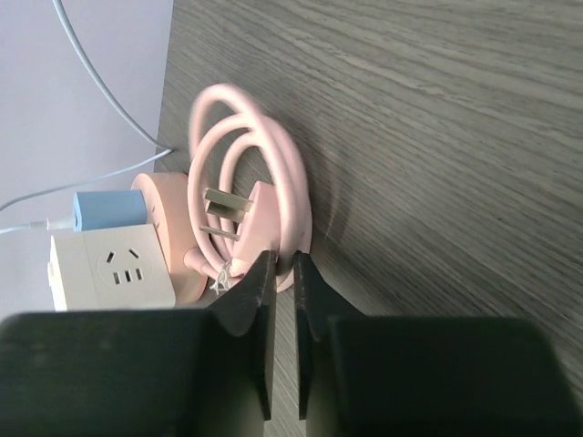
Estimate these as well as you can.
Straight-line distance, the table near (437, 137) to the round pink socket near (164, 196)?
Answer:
~172 millimetres.
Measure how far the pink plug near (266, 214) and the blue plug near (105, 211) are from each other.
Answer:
~135 millimetres.
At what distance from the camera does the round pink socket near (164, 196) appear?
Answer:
~225 millimetres.
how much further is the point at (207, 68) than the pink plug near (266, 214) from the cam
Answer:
~70 millimetres.
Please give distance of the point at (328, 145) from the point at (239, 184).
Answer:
~80 millimetres.
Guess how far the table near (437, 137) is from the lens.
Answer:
~106 millimetres.
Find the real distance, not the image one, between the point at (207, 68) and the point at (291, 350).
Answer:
~172 millimetres.
